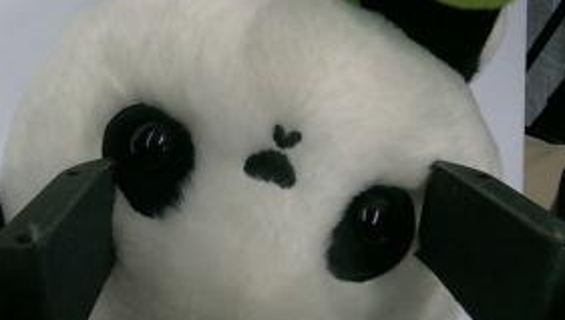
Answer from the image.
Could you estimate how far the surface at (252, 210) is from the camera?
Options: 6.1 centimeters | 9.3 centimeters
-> 9.3 centimeters
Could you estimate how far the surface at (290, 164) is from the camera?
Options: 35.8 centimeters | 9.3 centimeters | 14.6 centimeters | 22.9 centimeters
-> 9.3 centimeters
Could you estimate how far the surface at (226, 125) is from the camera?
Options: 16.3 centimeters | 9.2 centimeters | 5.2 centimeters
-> 9.2 centimeters
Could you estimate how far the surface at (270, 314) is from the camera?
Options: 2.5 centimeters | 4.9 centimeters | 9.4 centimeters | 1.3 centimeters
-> 9.4 centimeters
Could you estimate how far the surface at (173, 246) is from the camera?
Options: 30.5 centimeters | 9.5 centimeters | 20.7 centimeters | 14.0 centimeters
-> 9.5 centimeters
